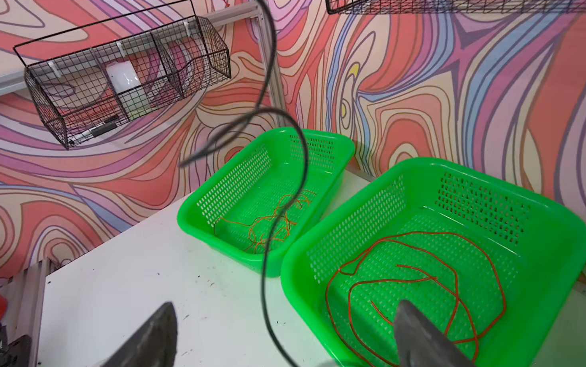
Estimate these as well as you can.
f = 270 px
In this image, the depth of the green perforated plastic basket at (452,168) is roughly 502 mm.
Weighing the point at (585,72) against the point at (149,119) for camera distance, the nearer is the point at (585,72).
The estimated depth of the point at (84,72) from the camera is 539 mm.
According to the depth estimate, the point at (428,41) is 453 mm from the camera.
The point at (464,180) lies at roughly 491 mm from the camera.
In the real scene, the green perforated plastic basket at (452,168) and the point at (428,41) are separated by 216 mm, point to point.
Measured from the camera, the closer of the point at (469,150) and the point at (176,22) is the point at (469,150).
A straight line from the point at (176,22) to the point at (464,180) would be 685 mm long.
